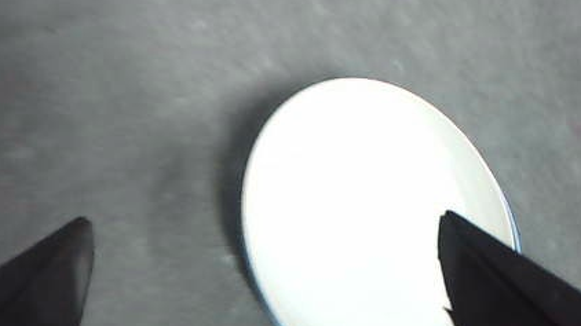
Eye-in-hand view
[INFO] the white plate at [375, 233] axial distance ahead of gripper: 10.5 in.
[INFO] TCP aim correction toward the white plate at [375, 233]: 2.9 in to the right, 7.1 in down.
